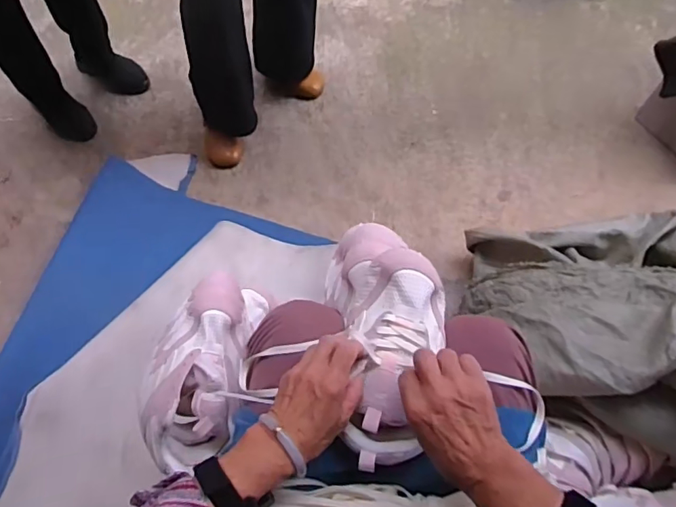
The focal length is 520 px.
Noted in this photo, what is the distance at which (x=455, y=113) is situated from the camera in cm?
138.7

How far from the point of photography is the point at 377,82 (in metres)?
1.473

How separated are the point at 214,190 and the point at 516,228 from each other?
0.722m

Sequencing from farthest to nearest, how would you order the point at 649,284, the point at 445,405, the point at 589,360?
the point at 649,284 > the point at 589,360 > the point at 445,405

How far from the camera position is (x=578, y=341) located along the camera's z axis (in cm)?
79.7

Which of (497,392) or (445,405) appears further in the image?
(497,392)

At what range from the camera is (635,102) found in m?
1.384

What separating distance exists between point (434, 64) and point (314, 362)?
121.4 centimetres

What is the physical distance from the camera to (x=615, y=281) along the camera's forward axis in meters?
0.881

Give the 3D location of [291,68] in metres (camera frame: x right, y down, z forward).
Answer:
(-0.127, -0.500, 1.395)

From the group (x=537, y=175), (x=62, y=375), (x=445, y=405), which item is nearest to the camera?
(x=445, y=405)

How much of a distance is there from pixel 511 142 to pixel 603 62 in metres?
0.414

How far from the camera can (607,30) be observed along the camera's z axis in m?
1.594

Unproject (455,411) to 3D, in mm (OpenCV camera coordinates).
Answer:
(100, 136, 454)

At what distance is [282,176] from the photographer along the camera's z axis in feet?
4.301

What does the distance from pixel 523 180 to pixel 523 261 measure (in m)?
0.367

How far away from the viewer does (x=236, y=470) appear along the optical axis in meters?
0.457

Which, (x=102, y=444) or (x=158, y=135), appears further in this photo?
(x=158, y=135)

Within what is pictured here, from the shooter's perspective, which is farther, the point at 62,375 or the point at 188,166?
the point at 188,166

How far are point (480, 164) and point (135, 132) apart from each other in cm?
91.0

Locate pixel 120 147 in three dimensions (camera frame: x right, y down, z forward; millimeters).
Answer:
(-594, -290, 1378)

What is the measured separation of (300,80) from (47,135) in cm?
73.0

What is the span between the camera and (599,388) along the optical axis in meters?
0.777
